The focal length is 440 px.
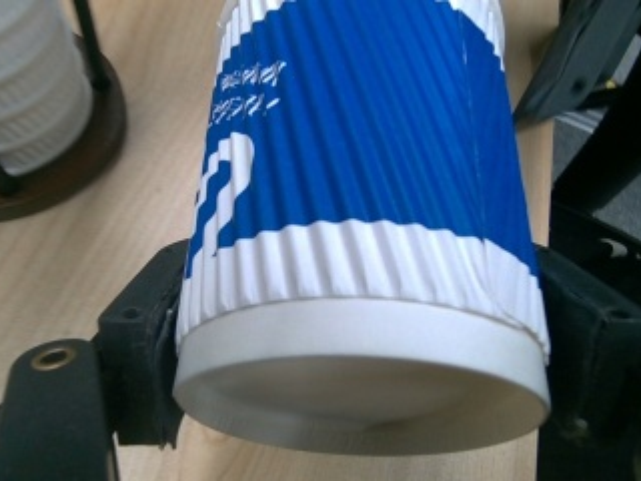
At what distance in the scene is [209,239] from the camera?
65mm

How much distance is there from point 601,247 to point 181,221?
349mm

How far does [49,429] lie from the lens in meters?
0.050

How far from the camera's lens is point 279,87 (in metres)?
0.068

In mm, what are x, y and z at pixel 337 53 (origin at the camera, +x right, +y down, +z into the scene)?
(3, -29, 68)

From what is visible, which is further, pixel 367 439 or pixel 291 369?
pixel 367 439

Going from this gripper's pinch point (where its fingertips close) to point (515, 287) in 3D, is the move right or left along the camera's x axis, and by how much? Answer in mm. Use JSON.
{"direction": "right", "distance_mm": 22}

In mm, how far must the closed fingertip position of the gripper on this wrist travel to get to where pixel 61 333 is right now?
117

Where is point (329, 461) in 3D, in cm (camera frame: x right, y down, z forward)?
(0.3, 8.3, 16.2)

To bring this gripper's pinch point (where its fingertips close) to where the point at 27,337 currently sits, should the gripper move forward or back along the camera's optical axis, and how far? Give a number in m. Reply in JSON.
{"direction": "forward", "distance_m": 0.043}

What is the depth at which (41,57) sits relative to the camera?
146 mm

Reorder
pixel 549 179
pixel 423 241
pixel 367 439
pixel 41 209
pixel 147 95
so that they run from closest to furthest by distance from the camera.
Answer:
pixel 423 241, pixel 367 439, pixel 41 209, pixel 147 95, pixel 549 179

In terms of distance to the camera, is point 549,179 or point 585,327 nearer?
point 585,327

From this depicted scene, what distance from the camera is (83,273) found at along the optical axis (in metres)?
0.172

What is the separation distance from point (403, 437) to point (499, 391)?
1.19 inches

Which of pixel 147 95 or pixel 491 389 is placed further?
pixel 147 95

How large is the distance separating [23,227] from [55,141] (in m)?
0.038

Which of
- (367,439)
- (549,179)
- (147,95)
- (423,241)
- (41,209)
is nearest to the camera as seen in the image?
(423,241)

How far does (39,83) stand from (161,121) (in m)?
0.065

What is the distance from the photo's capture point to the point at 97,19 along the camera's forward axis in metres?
0.231

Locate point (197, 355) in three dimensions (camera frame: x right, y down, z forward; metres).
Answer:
(-0.017, 0.016, 0.060)

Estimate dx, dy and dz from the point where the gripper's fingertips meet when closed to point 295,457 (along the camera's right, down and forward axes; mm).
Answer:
(-15, 73, 46)

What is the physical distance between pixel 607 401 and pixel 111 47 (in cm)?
25.5

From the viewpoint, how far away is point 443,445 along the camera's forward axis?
0.083 m

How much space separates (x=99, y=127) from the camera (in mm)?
189

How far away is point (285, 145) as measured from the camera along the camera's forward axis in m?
0.064

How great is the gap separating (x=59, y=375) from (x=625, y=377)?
0.086 m
